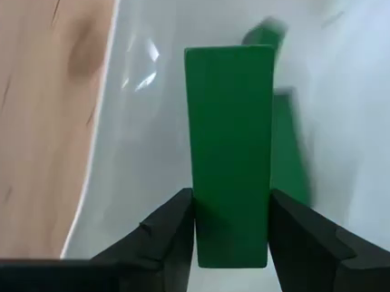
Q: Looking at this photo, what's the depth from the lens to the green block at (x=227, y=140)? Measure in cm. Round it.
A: 9 centimetres
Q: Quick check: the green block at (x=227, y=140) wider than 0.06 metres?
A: no
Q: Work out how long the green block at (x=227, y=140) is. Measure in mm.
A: 72 millimetres
